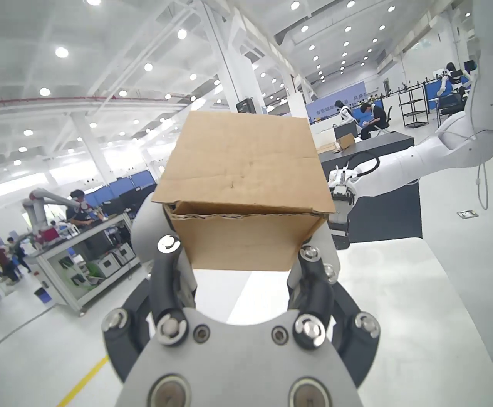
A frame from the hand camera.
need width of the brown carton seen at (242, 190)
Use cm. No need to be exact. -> 8
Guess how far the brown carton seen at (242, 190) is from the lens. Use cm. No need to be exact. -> 8
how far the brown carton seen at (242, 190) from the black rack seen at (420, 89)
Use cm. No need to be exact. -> 736
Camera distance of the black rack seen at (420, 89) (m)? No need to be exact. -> 4.54
